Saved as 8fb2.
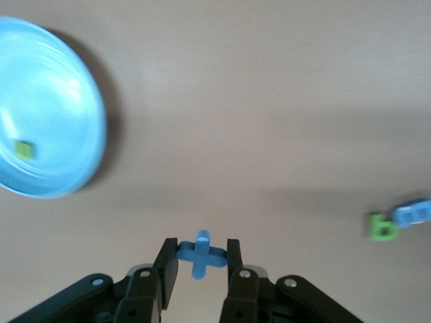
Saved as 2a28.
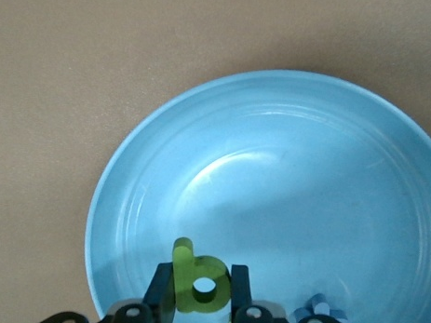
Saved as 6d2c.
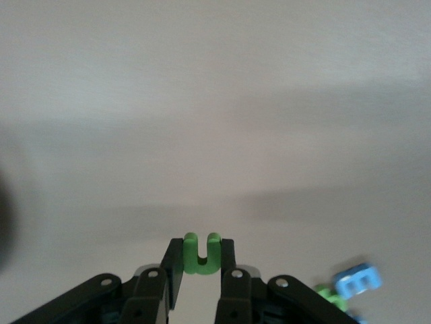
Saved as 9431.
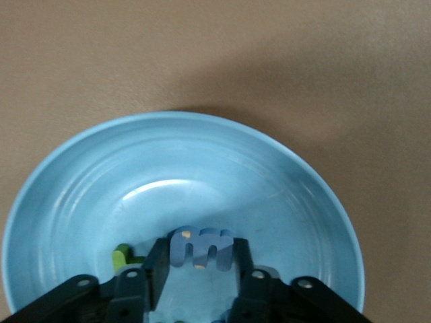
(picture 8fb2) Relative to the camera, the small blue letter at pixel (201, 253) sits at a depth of 150 millimeters.
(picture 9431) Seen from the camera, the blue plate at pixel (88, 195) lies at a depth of 156 millimeters.
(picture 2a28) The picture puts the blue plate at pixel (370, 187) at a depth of 195 millimeters.
